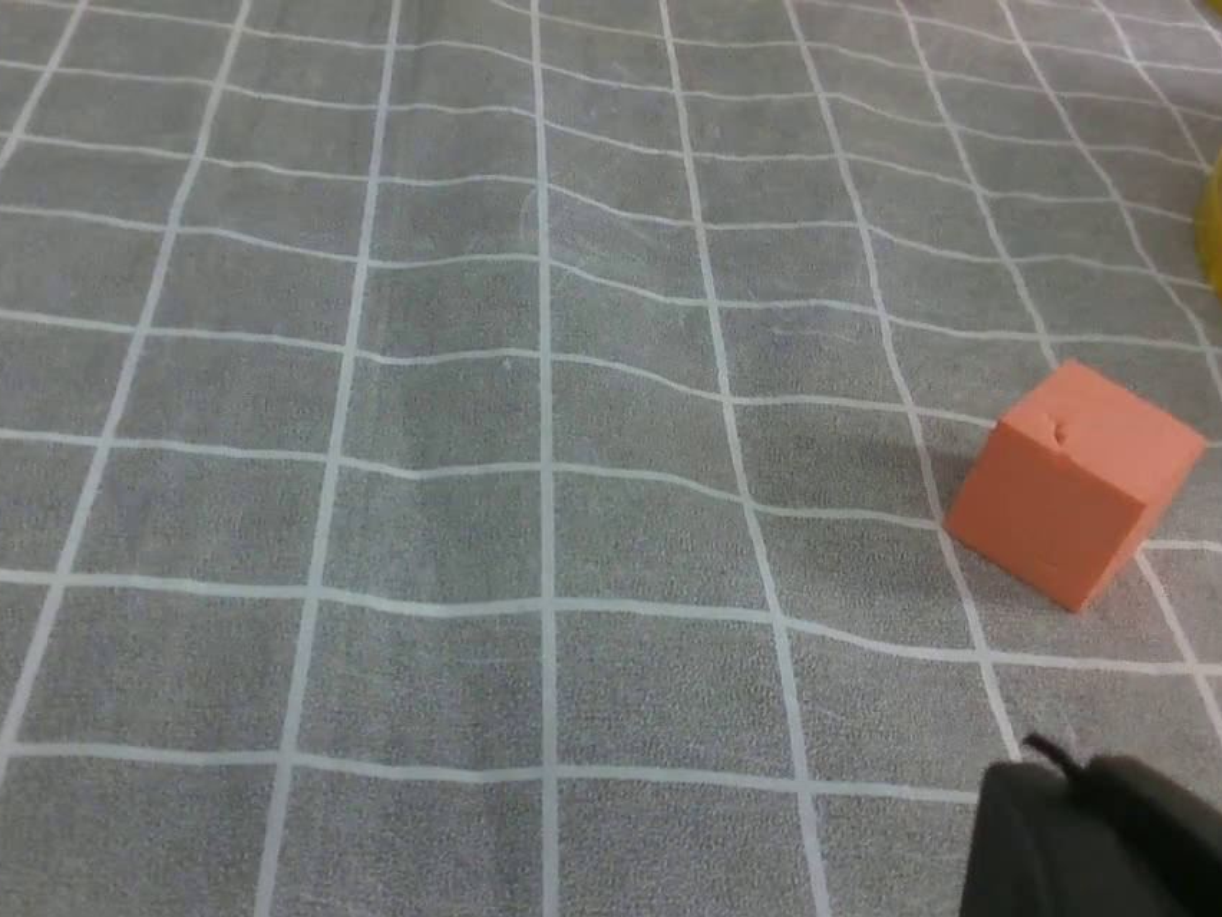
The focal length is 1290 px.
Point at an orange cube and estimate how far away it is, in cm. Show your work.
Pixel: (1085, 461)
Endpoints: (1013, 573), (1128, 392)
Apparent size = sqrt((1128 - 1013)^2 + (573 - 392)^2) = 214 px
Physical size ≈ 4.9 cm
Depth = focal length * physical size / apparent size = 1290 * 4.9 / 214 = 29.5 cm
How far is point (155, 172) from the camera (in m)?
0.36
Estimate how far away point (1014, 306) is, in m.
0.38
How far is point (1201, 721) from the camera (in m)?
0.28
